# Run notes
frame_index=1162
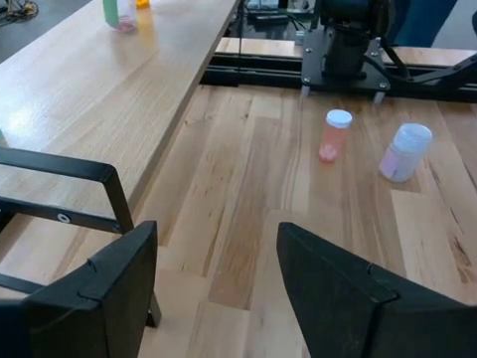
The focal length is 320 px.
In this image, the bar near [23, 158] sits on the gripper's left.
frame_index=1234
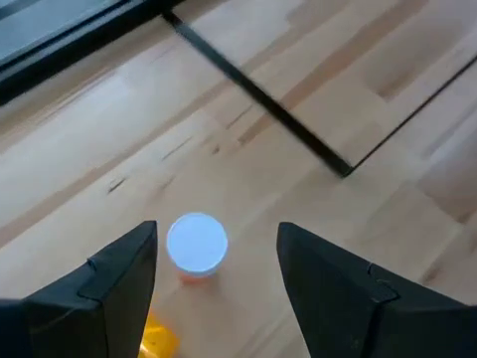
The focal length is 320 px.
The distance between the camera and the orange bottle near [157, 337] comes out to seven inches.
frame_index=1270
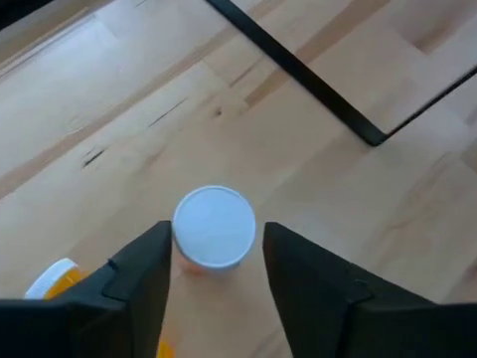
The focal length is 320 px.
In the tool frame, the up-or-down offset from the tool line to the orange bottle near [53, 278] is one inch down.
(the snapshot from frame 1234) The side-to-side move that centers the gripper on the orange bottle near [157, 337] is one inch to the left.
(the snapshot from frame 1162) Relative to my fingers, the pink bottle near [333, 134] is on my right.
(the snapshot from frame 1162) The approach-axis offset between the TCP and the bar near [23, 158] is two inches.
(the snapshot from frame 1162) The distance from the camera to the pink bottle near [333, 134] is fourteen inches.
